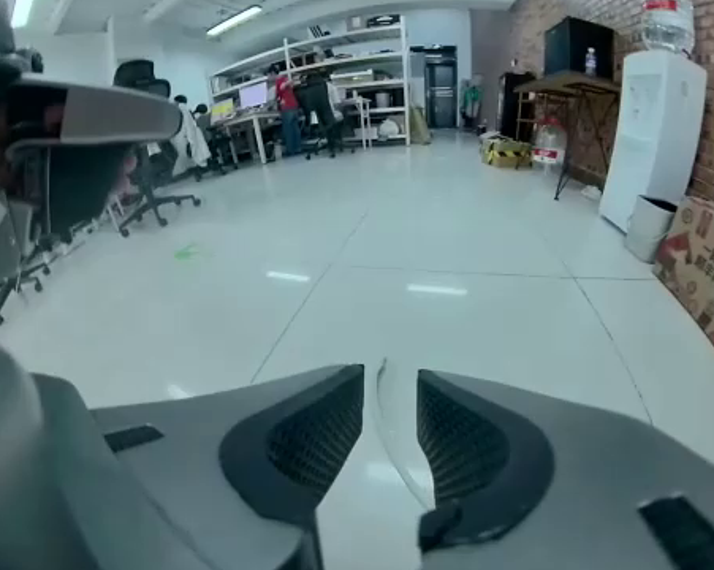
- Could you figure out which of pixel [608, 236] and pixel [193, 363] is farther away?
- Looks like pixel [608, 236].
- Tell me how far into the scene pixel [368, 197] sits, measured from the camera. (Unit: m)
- It's roughly 1.36 m from the lens.
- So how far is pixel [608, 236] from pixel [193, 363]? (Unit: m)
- Around 1.56 m, point to point.
